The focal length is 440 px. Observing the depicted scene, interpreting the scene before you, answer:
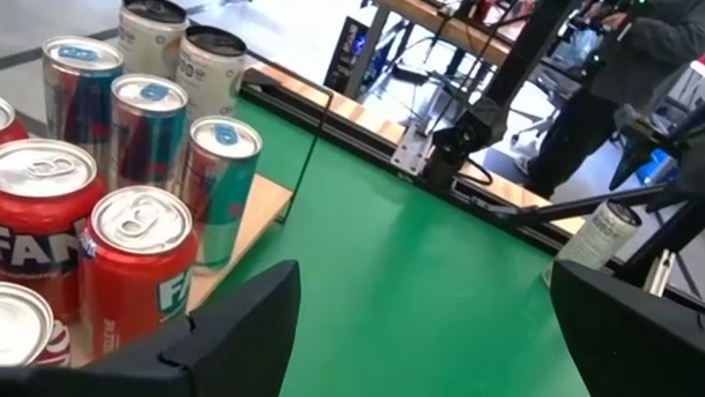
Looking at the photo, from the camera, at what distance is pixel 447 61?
358.6 cm

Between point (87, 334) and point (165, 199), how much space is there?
4.24 inches

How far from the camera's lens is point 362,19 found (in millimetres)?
3258

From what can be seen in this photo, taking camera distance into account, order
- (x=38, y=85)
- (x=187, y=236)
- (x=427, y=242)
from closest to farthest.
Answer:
(x=187, y=236)
(x=427, y=242)
(x=38, y=85)

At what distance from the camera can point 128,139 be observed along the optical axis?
34.7 cm

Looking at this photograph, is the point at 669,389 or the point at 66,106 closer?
the point at 669,389

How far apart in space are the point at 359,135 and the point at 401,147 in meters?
0.080

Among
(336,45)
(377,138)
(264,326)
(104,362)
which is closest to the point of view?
(104,362)

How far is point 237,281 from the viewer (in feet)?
1.555

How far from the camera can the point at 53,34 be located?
79.66 inches

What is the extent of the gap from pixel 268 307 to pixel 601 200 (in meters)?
0.700

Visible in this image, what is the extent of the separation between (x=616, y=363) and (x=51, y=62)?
1.329ft

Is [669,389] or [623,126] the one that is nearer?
[669,389]

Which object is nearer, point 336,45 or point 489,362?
point 489,362

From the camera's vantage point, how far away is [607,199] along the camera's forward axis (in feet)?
2.044

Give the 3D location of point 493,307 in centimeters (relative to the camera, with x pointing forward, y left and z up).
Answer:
(57.6, -19.2, -14.7)

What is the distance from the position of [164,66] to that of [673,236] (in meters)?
0.722

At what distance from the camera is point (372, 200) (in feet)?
2.210

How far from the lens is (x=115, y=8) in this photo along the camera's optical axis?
7.946ft

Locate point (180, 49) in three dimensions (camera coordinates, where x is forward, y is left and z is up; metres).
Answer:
(0.408, 0.155, 0.135)

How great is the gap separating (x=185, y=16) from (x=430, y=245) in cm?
41.8

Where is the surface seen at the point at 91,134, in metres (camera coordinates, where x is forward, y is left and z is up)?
(0.375, 0.214, 0.053)

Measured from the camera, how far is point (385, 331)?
1.596ft
